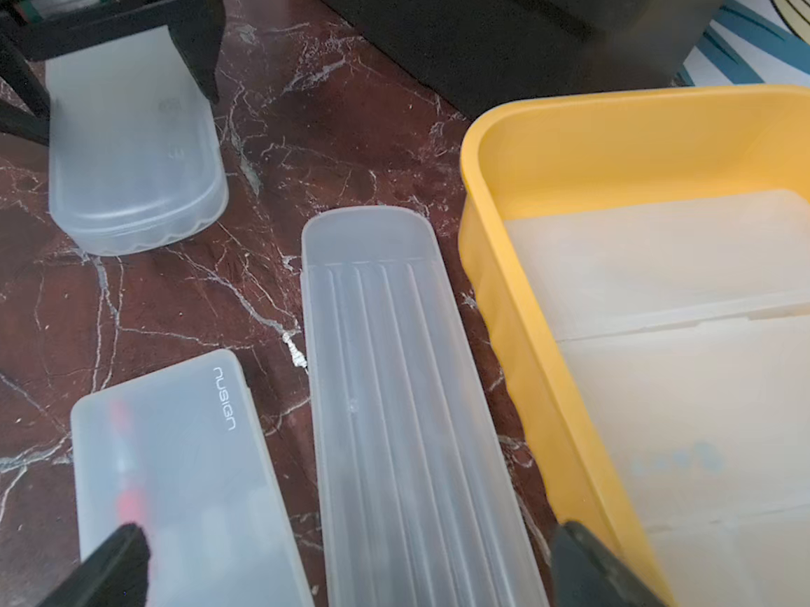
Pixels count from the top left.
How far away along the pointing direction is the yellow bin located at (608, 150) from the gripper fingertips? In m, please. Number only.
0.206
For alignment with the yellow bin located at (608, 150), is a left correction of the hand required? (Y/N)
N.
In the eye-in-hand camera, how far vertically is the yellow bin located at (608, 150) from the gripper's approach line? In m, please.
up by 0.029
